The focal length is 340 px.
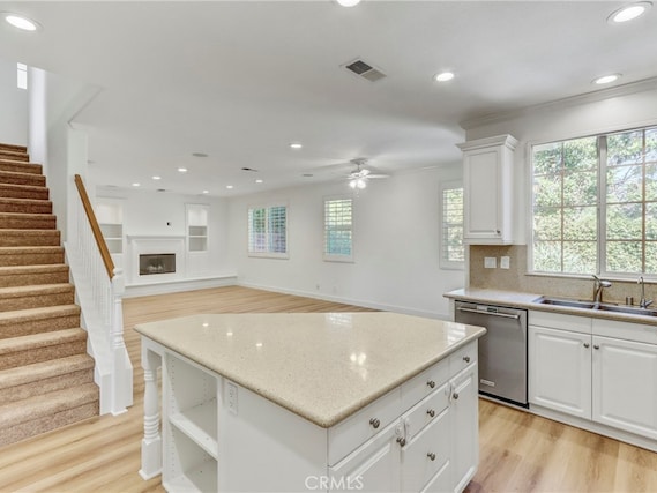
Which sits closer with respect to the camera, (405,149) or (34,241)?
(34,241)

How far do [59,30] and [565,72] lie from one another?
3.28 m

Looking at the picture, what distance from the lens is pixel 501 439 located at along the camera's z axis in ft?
7.97

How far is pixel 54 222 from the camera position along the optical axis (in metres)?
3.89

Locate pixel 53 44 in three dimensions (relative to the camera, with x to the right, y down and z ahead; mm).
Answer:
(-1702, -1252, 2143)

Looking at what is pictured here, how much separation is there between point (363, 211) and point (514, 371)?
4333 mm

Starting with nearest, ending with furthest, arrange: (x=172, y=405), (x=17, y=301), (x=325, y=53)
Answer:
(x=172, y=405), (x=325, y=53), (x=17, y=301)

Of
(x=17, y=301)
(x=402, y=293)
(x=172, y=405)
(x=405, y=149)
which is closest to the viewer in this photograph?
(x=172, y=405)

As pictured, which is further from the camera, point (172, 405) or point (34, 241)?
point (34, 241)

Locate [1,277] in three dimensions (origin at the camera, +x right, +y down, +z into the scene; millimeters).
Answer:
(-2969, 284, 3146)

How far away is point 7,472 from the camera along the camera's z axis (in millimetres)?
2078

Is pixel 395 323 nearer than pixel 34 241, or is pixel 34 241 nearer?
pixel 395 323

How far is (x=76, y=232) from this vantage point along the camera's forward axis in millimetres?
3539

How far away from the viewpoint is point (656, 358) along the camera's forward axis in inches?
86.7

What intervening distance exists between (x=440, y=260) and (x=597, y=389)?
326cm

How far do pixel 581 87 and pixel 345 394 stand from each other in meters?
3.01

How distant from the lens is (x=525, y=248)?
10.6 feet

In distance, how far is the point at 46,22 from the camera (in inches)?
76.1

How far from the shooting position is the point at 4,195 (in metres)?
3.90

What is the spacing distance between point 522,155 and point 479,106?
0.62 metres

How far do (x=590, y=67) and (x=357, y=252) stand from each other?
4.83 m

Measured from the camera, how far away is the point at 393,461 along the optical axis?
4.21 feet

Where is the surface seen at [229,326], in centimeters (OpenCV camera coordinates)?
(-58, 47, 203)
